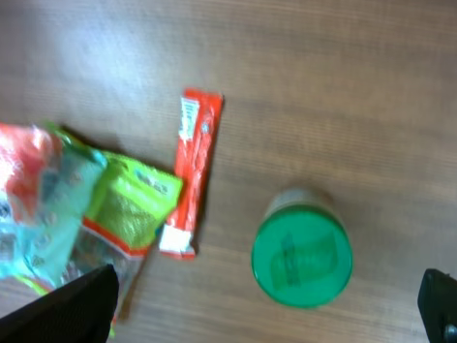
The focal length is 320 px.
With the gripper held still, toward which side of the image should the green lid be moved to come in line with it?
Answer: left
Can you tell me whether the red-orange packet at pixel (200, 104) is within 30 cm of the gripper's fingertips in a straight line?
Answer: yep
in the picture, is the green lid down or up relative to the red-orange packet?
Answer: down
